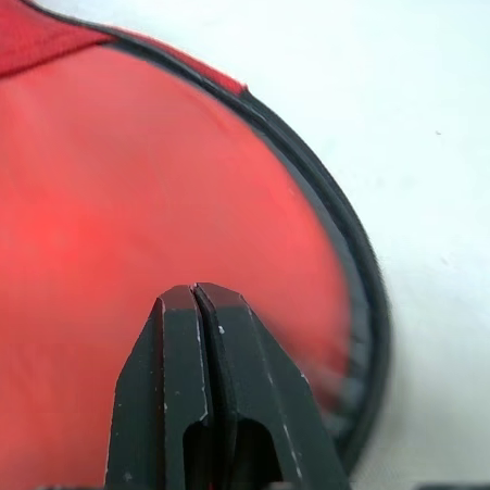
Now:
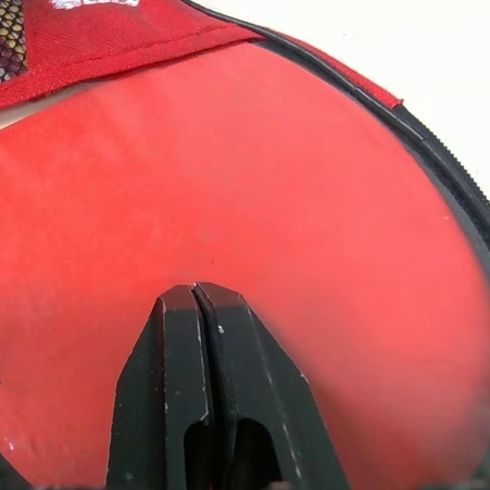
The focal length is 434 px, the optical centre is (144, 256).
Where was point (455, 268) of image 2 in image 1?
[320, 241]
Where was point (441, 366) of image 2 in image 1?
[311, 336]
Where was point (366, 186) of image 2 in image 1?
[232, 172]
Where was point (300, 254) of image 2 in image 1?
[171, 246]
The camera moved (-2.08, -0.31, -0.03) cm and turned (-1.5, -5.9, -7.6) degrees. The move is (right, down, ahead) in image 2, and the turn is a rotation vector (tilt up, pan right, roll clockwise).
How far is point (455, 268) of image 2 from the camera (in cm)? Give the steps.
Match in image 1: (320, 241)
Lens distortion: small
Without the rotation = (320, 241) rotated by (1.5, 5.9, 7.6) degrees = (376, 256)
Parallax in x = 376 − 455 = -79 px
Pixels from centre = 376 − 144 = 232 px
Depth = (focal length × move right − pixels from centre × move ahead) ÷ parallax = (434 × (-2.08) − 232 × (-0.03)) ÷ (-79) = (-902.72 − (-6.96)) ÷ (-79) = -895.76 ÷ (-79) = 11.3 cm
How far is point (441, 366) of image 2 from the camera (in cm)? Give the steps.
Match in image 1: (311, 336)
Lens distortion: small
Without the rotation = (311, 336) rotated by (1.5, 5.9, 7.6) degrees = (351, 353)
Parallax in x = 351 − 441 = -90 px
Pixels from centre = 351 − 144 = 207 px
Depth = (focal length × move right − pixels from centre × move ahead) ÷ parallax = (434 × (-2.08) − 207 × (-0.03)) ÷ (-90) = (-902.72 − (-6.21)) ÷ (-90) = -896.51 ÷ (-90) = 10.0 cm
